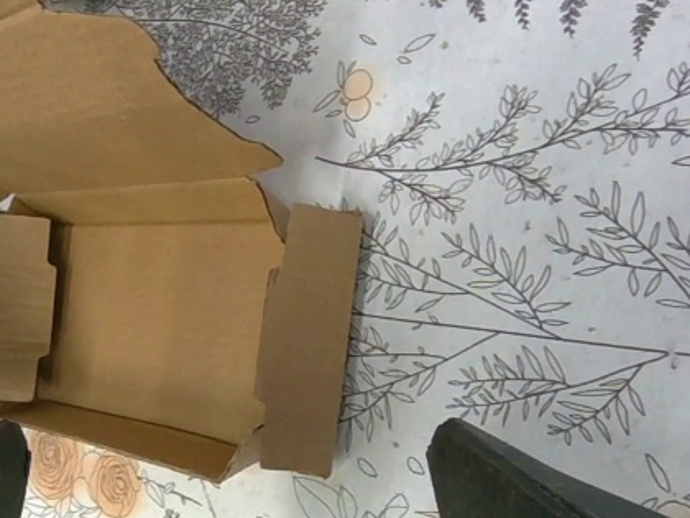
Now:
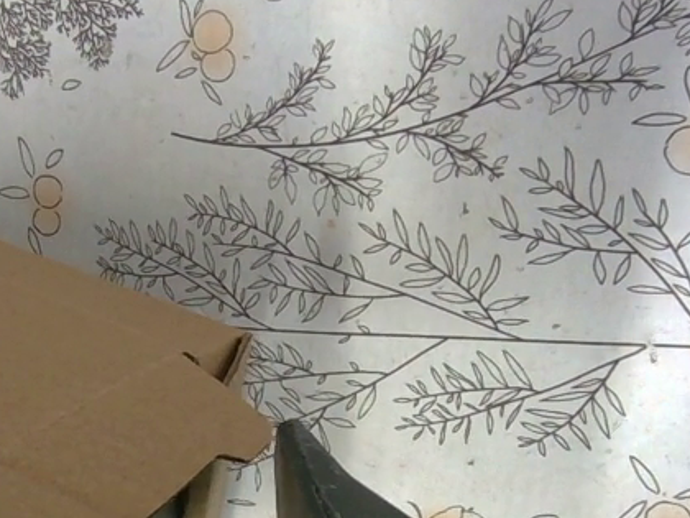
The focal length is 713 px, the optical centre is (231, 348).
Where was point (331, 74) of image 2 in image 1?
[438, 118]
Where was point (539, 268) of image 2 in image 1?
[582, 279]
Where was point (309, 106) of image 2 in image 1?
[419, 141]
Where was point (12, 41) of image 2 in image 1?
[219, 88]
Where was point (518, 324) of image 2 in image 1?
[559, 325]
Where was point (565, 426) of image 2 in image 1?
[590, 420]
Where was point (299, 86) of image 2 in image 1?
[413, 126]
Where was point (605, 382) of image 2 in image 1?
[629, 383]
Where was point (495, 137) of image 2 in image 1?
[558, 170]
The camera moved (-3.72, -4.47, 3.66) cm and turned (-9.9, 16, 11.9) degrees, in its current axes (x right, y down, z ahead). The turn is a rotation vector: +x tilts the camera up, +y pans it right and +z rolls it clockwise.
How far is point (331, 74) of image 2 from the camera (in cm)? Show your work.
Match in image 1: (438, 118)
Lens distortion: small
With the camera's turn undone = (438, 118) rotated by (9.9, -16, -11.9) degrees = (175, -37)
Disparity in x = 175 - 331 = -156 px
Pixels from centre = 175 - 231 = -56 px
Depth = (focal length * move right - pixels from centre * move ahead) / disparity = (713 * (-3.72) - (-56) * 3.66) / (-156) = (-2652.36 - (-204.96)) / (-156) = -2447.4 / (-156) = 15.7 cm
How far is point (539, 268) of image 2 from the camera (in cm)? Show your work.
Match in image 1: (582, 279)
Lens distortion: small
With the camera's turn undone = (582, 279) rotated by (9.9, -16, -11.9) degrees = (336, 115)
Disparity in x = 336 - 539 = -203 px
Pixels from centre = 336 - 231 = 105 px
Depth = (focal length * move right - pixels from centre * move ahead) / disparity = (713 * (-3.72) - 105 * 3.66) / (-203) = (-2652.36 - 384.3) / (-203) = -3036.66 / (-203) = 15.0 cm
